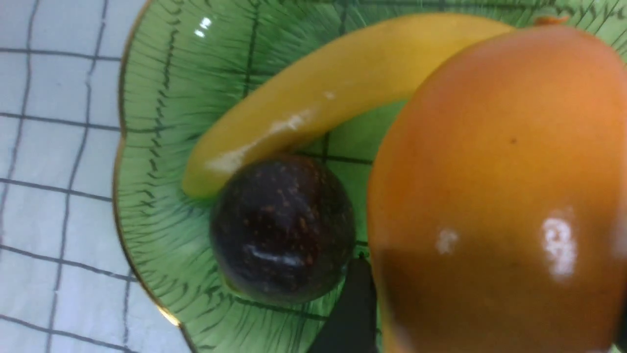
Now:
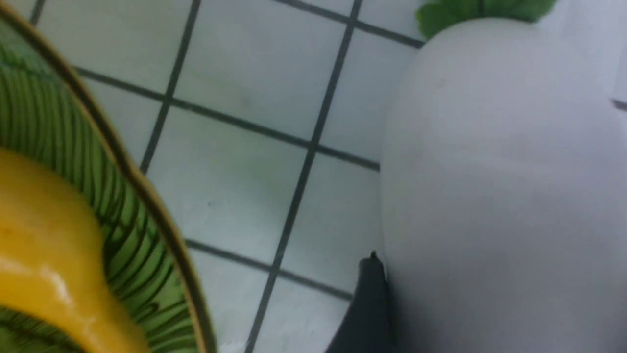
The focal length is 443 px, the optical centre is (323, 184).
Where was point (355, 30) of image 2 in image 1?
out of view
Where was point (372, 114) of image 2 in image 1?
out of view
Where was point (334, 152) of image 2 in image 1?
out of view
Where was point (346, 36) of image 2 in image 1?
out of view
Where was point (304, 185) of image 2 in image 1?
out of view
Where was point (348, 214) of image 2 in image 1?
out of view
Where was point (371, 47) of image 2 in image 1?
out of view
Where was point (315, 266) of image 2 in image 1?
out of view
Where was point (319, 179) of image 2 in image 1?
out of view
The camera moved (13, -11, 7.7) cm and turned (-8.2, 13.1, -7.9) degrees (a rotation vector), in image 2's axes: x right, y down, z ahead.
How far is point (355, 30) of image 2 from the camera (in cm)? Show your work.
In image 1: out of view, so can't triangulate
Estimated depth: about 15.5 cm
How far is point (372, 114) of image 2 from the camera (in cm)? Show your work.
In image 1: out of view, so can't triangulate
Estimated depth: about 15.4 cm
